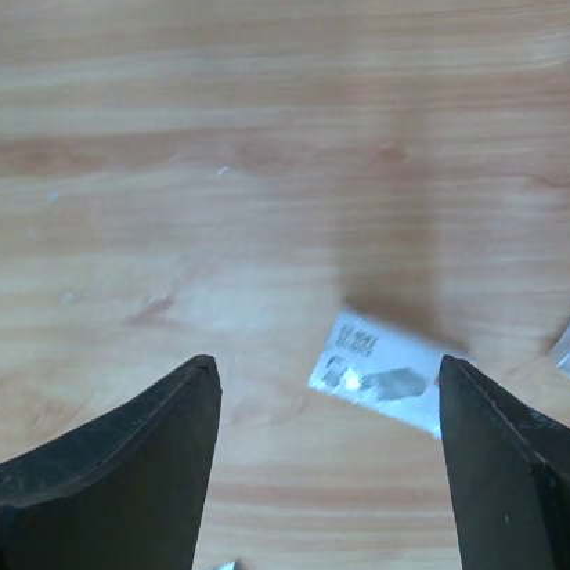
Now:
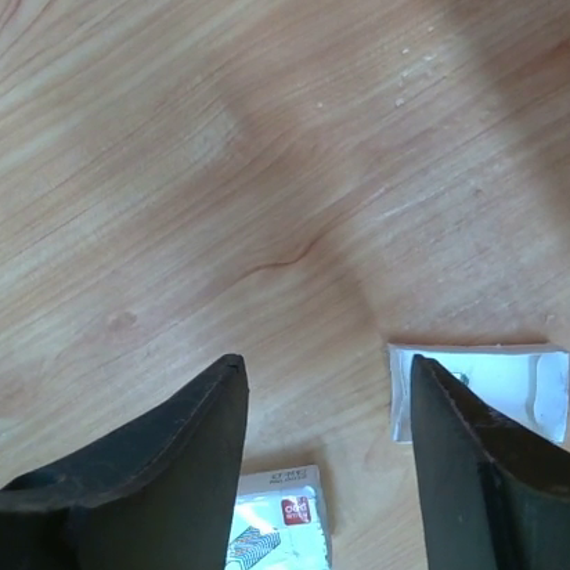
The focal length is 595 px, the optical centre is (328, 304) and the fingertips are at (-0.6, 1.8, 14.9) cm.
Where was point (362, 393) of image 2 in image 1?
[541, 319]
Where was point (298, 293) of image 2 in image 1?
[547, 212]
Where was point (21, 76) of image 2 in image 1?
out of view
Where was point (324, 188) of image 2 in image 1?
out of view
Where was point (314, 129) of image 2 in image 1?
out of view
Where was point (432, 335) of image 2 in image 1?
out of view
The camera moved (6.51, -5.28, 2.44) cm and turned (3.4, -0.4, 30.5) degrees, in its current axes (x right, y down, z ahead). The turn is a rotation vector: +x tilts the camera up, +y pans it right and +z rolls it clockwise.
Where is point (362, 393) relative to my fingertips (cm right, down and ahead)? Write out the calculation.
Same point in image 1: (541, 319)
Lens distortion: small
Corrected for the turn = (541, 319) rotated by (-3.4, 0.4, -30.5) degrees = (532, 241)
Parallax in x = 532 - 362 = 170 px
Pixels from centre = 532 - 328 = 204 px
Depth = (focal length × move right - pixels from centre × move ahead) / parallax = (595 × 6.51 - 204 × 2.44) / 170 = (3873.45 - 497.76) / 170 = 3375.69 / 170 = 19.9 cm
Right of the camera = (x - centre x) × depth / focal length = (362 - 328) × 19.9 / 595 = 1.1 cm
Down from the camera = (y - centre y) × depth / focal length = (393 - 304) × 19.9 / 595 = 3.0 cm
Offset = (right, down, depth) - fingertips = (1.1, 3.0, 19.9) - (-0.6, 1.8, 14.9) = (1.7, 1.2, 5.0) cm
Between the fingers? no
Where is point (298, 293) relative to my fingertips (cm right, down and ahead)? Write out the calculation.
Same point in image 1: (547, 212)
Lens distortion: small
Corrected for the turn = (547, 212) rotated by (-3.4, 0.4, -30.5) degrees = (482, 148)
Parallax in x = 482 - 298 = 184 px
Pixels from centre = 482 - 328 = 154 px
Depth = (focal length × move right - pixels from centre × move ahead) / parallax = (595 × 6.51 - 154 × 2.44) / 184 = (3873.45 - 375.76) / 184 = 3497.69 / 184 = 19.0 cm
Right of the camera = (x - centre x) × depth / focal length = (298 - 328) × 19.0 / 595 = -1.0 cm
Down from the camera = (y - centre y) × depth / focal length = (293 - 304) × 19.0 / 595 = -0.4 cm
Offset = (right, down, depth) - fingertips = (-1.0, -0.4, 19.0) - (-0.6, 1.8, 14.9) = (-0.4, -2.2, 4.1) cm
Between the fingers? no
